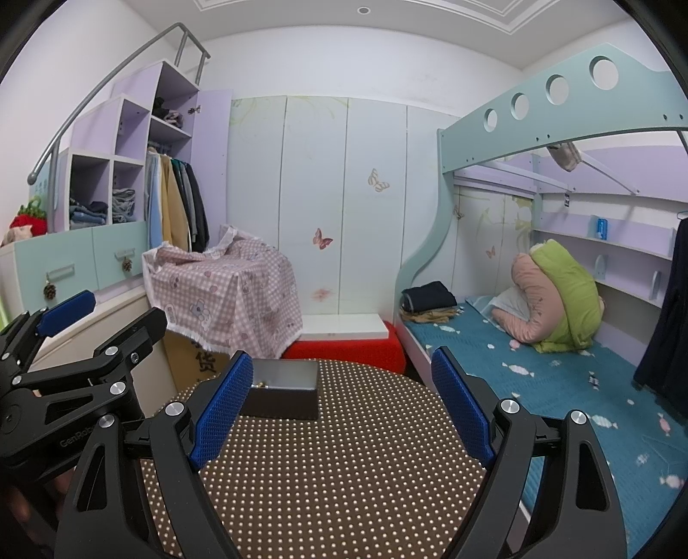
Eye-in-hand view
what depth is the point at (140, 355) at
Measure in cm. 10.3 cm
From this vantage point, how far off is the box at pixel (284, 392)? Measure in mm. 399 mm
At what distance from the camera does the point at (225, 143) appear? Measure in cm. 142.0 cm
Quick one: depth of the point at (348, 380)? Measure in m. 0.534 m
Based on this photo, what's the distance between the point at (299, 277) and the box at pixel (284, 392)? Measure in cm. 136.6 cm
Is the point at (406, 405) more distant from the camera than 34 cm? yes
